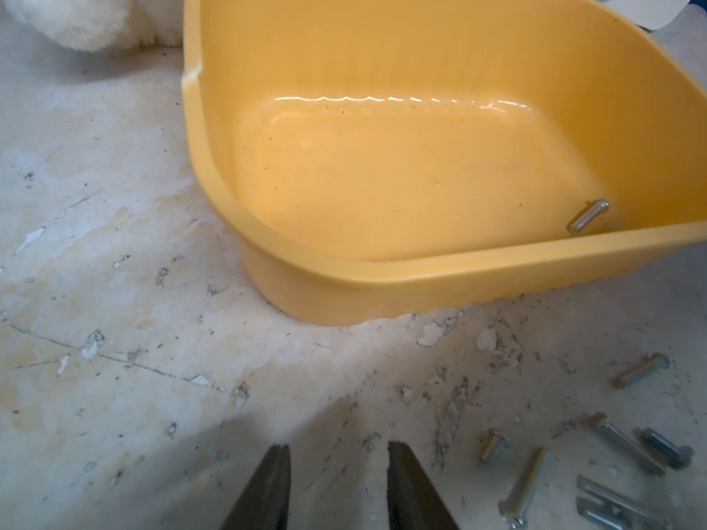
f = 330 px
how far do my fingers have to go to hit the plush dog, each way
Roughly is fine.
111 mm left, then 118 mm up, then 116 mm forward
Q: how far are the fingertips from the screw at pixel <601, 423>? Roughly is fine.
121 mm
